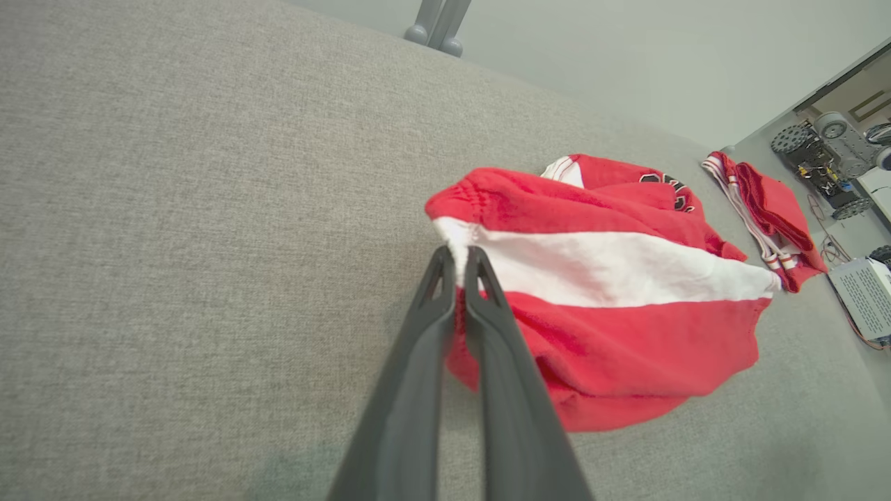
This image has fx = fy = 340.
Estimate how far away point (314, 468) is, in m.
0.14
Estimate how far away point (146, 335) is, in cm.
13.4
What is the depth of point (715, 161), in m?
0.46
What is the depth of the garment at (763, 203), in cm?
41.8
